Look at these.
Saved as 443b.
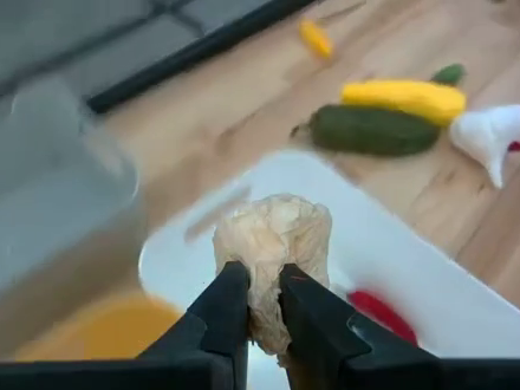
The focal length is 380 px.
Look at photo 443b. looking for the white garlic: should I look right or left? right
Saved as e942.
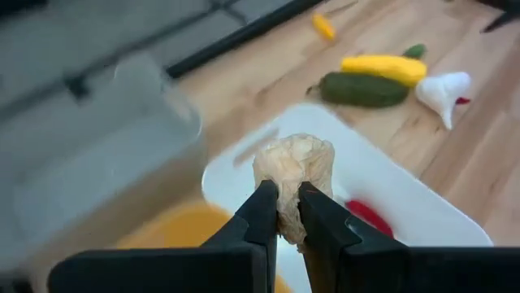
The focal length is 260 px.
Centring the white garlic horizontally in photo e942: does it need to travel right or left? left
